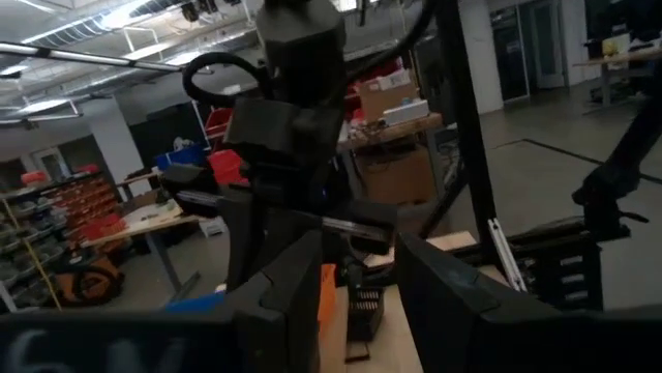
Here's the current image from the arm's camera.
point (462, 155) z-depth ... 70.4 cm.
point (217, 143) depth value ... 455.0 cm.
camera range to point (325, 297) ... 49.0 cm.
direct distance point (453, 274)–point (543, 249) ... 81.1 cm.
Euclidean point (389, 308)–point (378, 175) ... 199.8 cm.
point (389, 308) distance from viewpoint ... 71.7 cm.
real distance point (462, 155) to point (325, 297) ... 42.4 cm.
